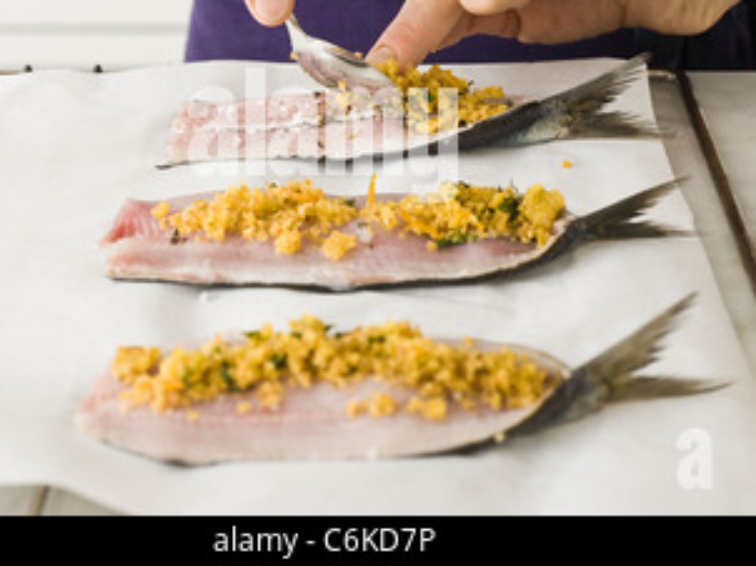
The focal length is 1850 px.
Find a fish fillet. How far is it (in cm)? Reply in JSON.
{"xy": [366, 432], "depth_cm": 48.6}
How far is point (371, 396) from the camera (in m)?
0.494
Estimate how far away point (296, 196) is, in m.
0.580
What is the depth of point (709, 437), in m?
0.483
